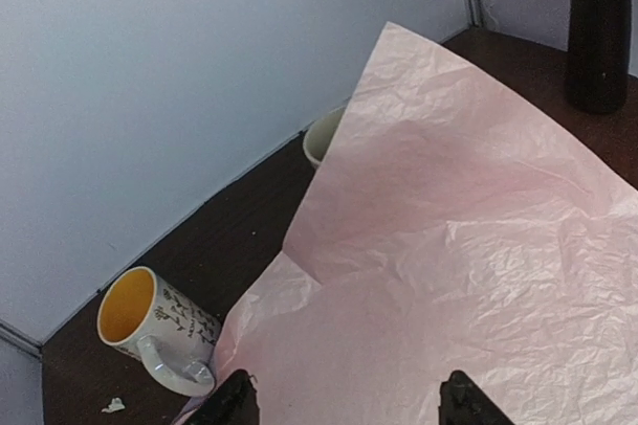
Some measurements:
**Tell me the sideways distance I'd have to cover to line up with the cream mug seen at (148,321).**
Left by 174 millimeters

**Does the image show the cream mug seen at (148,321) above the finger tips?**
Yes

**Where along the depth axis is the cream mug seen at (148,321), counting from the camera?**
Approx. 266 millimeters

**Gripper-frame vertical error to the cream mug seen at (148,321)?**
Down by 114 millimeters

